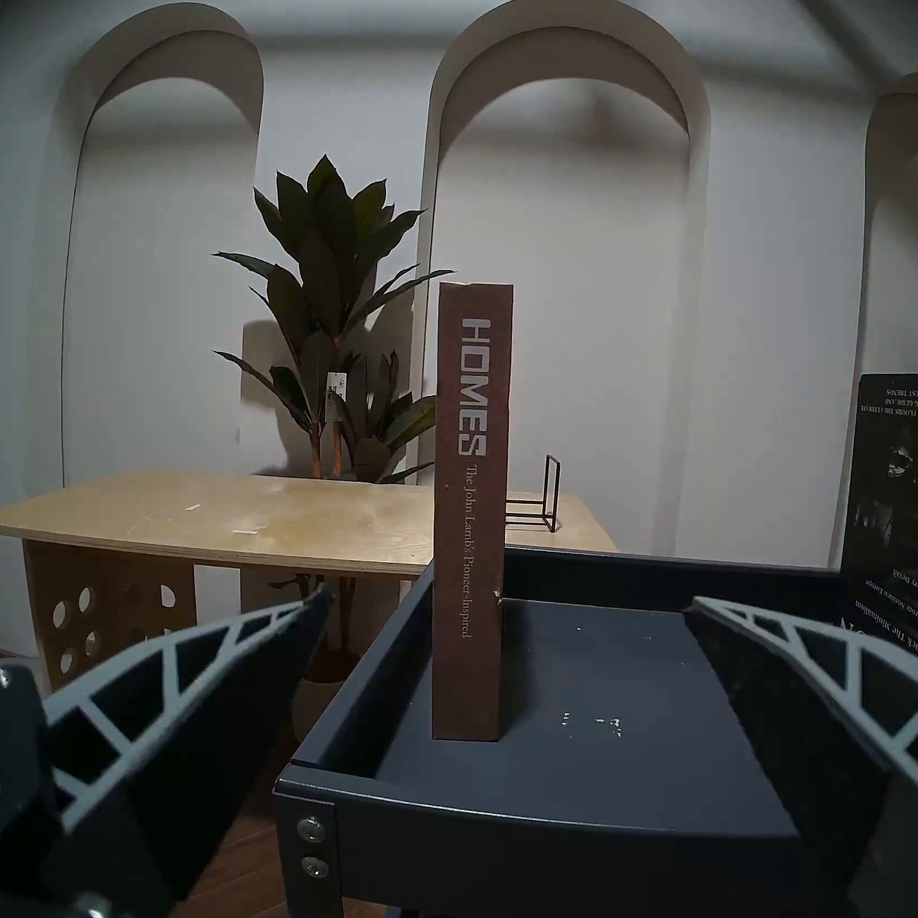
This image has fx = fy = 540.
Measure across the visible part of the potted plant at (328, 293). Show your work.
Actual span ≈ 70.5 cm
Edges: (311, 460), (341, 178)
Span in the image = √((341 - 311)² + (460 - 178)²) = 284 px
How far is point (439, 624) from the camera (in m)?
0.31
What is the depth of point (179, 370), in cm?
165.5
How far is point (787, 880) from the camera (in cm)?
18.7
